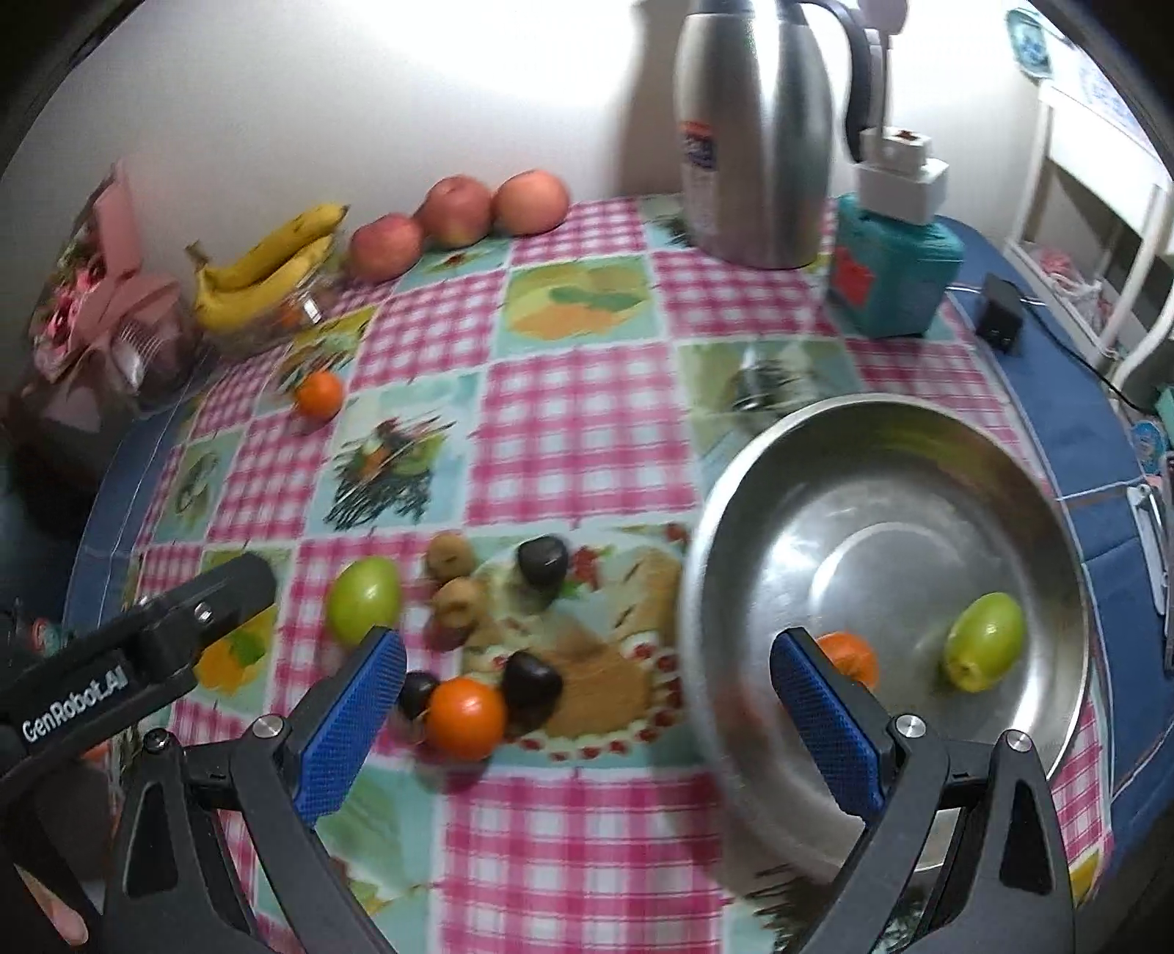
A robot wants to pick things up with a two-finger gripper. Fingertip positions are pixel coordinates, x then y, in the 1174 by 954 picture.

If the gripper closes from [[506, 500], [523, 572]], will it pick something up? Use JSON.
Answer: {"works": false, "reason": "finger_hits_object"}

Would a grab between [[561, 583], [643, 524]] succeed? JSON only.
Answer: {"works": false, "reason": "finger_hits_object"}

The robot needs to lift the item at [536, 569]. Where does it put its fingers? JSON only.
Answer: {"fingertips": [[508, 596], [591, 539]]}

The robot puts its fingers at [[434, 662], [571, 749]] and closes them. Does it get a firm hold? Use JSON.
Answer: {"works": true}

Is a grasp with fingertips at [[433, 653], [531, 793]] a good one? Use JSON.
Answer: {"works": true}

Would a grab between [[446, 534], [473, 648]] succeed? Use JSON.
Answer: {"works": true}

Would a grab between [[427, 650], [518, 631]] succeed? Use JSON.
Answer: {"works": false, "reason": "slips"}

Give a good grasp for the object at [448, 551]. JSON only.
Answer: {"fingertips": [[419, 600], [503, 572]]}

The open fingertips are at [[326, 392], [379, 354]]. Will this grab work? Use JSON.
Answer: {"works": false, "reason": "finger_hits_object"}

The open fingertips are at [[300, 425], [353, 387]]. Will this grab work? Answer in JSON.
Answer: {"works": true}

